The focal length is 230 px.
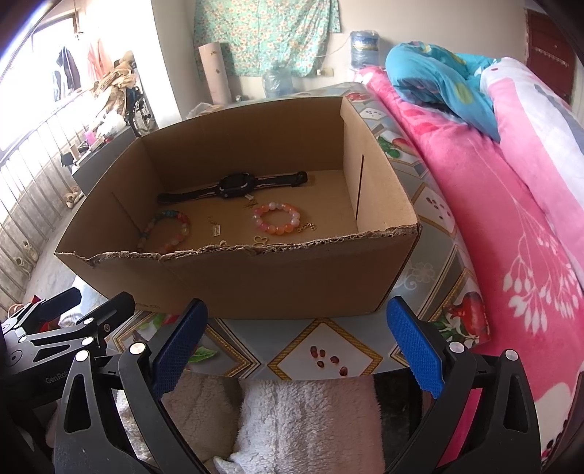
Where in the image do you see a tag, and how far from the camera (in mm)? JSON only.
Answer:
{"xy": [215, 229], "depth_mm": 260}

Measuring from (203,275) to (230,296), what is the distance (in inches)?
1.24

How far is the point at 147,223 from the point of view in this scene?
0.921 feet

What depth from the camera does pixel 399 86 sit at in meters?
0.385

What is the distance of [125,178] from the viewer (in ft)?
0.744

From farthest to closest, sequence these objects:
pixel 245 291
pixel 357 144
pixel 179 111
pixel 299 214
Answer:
1. pixel 179 111
2. pixel 299 214
3. pixel 357 144
4. pixel 245 291

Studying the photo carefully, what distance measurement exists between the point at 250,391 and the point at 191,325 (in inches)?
4.90

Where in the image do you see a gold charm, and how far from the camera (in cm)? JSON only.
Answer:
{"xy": [261, 239], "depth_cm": 24.4}

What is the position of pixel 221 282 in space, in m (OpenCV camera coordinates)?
(-0.045, 0.025, 0.124)

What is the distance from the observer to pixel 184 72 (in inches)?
53.57

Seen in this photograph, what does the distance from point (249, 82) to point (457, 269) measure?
7.545 feet

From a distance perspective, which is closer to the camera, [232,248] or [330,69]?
[232,248]

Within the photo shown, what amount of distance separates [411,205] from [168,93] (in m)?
2.030

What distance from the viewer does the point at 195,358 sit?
0.169m

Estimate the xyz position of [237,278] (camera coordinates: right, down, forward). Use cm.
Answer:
(-3.3, 2.1, 12.0)

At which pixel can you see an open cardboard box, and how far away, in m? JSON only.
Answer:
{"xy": [256, 280], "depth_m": 0.122}

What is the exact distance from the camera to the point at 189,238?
0.256m

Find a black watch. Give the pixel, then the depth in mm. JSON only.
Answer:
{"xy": [234, 185], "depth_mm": 290}

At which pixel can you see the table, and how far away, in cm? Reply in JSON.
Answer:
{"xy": [434, 256], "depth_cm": 19.0}

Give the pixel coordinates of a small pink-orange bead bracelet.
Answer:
(292, 219)

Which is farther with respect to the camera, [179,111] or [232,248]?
[179,111]

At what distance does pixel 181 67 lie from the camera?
131.1 centimetres

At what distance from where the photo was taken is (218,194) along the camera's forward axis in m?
0.296
